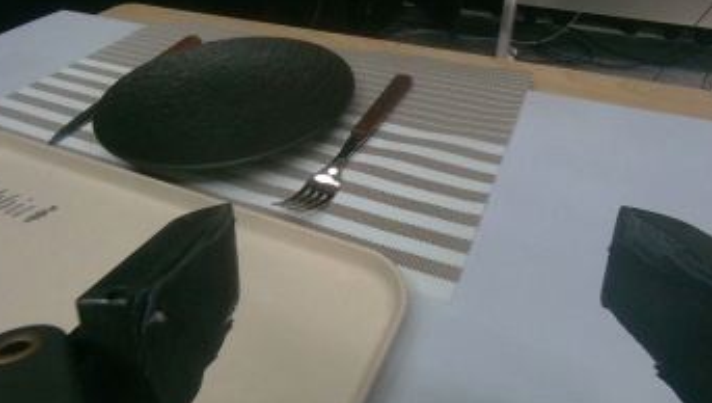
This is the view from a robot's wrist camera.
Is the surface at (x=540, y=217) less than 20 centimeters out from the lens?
no

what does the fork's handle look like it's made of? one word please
wood

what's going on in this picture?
a gripper is held over a table set with a dark plate, a knife and a fork on a striped placemat, with a beige tray beside it.

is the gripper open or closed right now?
it's open

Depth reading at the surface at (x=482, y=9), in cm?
204.5 centimeters

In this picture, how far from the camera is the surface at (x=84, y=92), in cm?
43.6 centimeters

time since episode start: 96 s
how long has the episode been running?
96 seconds

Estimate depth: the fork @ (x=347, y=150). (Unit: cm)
33.7 centimeters

